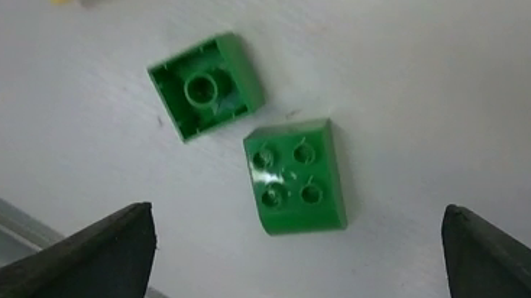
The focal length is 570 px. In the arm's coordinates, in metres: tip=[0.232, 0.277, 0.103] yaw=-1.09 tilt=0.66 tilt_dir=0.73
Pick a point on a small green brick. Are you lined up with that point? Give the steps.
Small green brick: at (291, 158)
Where the gripper would land, going straight down: (346, 145)
Error right in the image ≈ -0.018 m
Error up in the image ≈ -0.001 m
Image right, in the arm's axes = (cos(yaw), sin(yaw)) = (cos(-1.09), sin(-1.09)) = (0.462, -0.887)
Image up, in the arm's axes = (-sin(yaw), cos(yaw)) = (0.887, 0.462)
Move = error right × image right + error up × image up = -0.018 × (0.462, -0.887) + (-0.001) × (0.887, 0.462) = (-0.009, 0.016) m
Goal = tip + move = (0.232, 0.277) + (-0.009, 0.016) = (0.223, 0.293) m
Length of the move = √((-0.009)² + 0.016²) = 0.018 m
Lined up (within 0.02 m)? 0.018 < 0.02, so yes
